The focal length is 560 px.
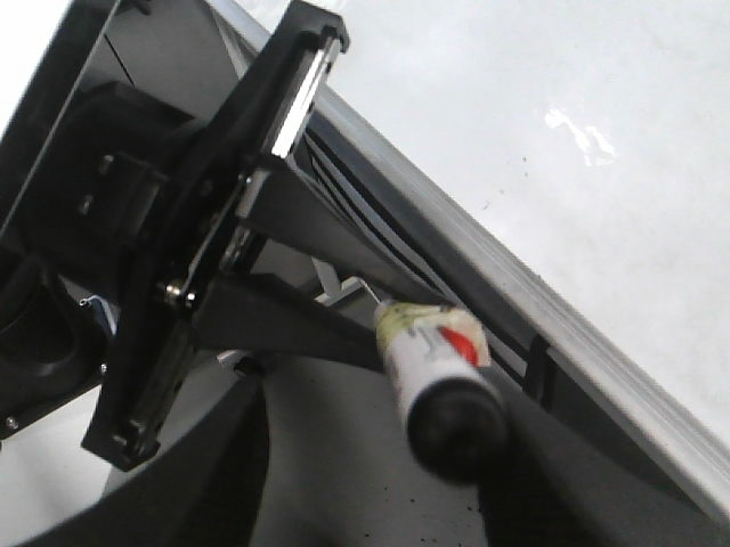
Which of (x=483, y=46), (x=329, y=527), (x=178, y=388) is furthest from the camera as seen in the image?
(x=329, y=527)

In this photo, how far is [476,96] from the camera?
0.315 metres

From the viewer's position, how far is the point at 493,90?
0.305 m

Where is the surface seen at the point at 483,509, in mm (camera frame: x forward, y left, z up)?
(106, -21, -47)

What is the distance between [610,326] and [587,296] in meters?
0.017

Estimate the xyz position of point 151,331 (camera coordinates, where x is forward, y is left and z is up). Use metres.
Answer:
(0.172, 0.067, -0.021)

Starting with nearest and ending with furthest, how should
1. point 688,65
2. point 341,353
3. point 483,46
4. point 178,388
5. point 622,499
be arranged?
1. point 622,499
2. point 341,353
3. point 178,388
4. point 688,65
5. point 483,46

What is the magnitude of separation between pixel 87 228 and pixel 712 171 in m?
0.230

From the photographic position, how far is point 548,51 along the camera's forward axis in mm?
281

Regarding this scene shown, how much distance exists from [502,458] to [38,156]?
129 mm

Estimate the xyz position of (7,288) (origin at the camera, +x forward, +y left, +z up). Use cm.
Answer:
(32.0, 20.6, -1.5)

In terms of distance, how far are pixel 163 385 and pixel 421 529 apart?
101.8 centimetres

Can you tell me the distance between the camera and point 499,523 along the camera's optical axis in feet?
0.316

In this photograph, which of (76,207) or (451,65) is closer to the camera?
(76,207)

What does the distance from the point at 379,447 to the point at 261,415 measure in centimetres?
114.9

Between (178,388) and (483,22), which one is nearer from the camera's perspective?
(178,388)

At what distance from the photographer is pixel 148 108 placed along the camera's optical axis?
0.565 ft

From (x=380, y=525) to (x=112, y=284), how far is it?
1.057m

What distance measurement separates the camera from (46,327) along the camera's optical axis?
1.193ft

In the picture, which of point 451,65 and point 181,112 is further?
point 451,65

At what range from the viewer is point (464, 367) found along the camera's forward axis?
0.317 ft

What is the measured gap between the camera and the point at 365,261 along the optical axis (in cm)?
16.1

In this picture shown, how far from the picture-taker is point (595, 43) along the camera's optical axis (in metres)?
0.263
